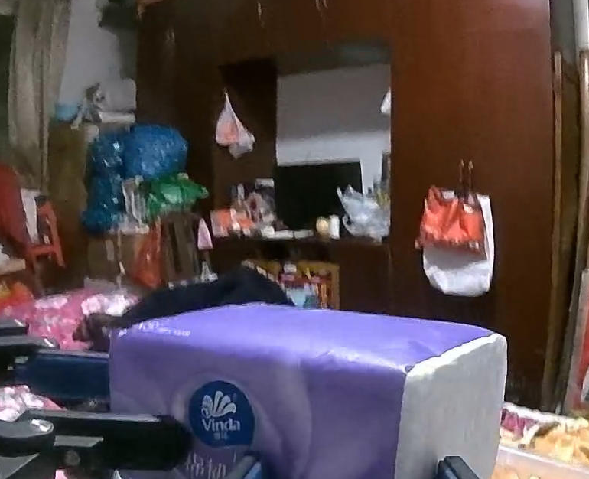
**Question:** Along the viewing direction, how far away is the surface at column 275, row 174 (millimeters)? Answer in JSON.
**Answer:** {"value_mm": 3447}

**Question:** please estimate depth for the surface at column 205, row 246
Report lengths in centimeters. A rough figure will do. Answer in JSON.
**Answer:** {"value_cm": 337}

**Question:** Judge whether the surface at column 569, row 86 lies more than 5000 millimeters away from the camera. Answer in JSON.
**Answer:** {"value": false}

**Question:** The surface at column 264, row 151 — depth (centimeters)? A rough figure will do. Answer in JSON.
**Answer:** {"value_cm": 365}

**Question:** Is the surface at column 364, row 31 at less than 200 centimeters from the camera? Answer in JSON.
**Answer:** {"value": false}

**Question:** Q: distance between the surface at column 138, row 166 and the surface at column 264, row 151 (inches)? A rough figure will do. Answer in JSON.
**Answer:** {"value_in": 32}

